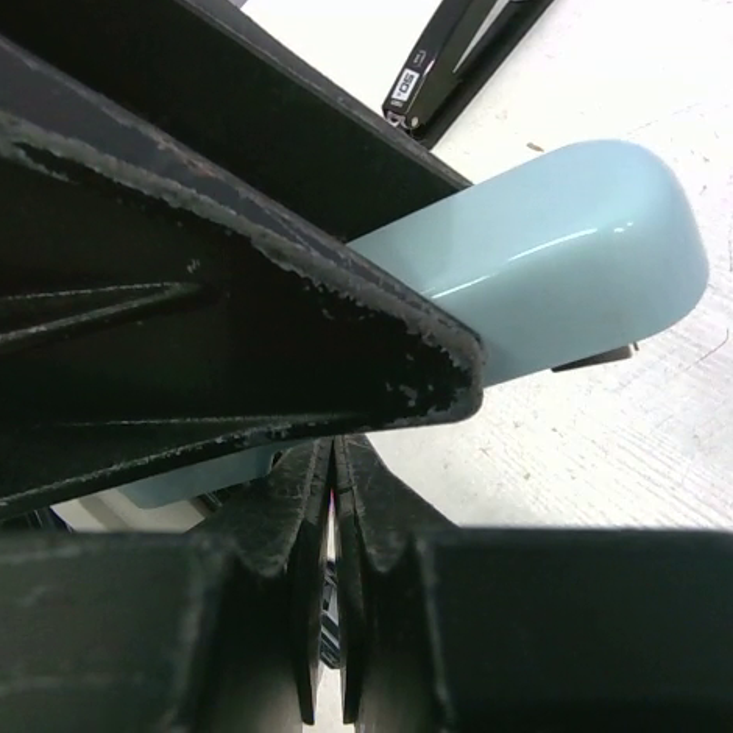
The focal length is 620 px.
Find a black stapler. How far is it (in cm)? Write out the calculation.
Position in the image: (479, 22)
Endpoints: (432, 19), (494, 69)
Apparent span = √((494 − 432)² + (69 − 19)²) = 80 px
True span ≈ 5.1 cm
Distance = focal length × true span ÷ apparent span = 620 × 5.1 ÷ 80 = 39.5 cm
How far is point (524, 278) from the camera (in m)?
0.07
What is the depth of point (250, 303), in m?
0.07
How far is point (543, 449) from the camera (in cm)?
28.1
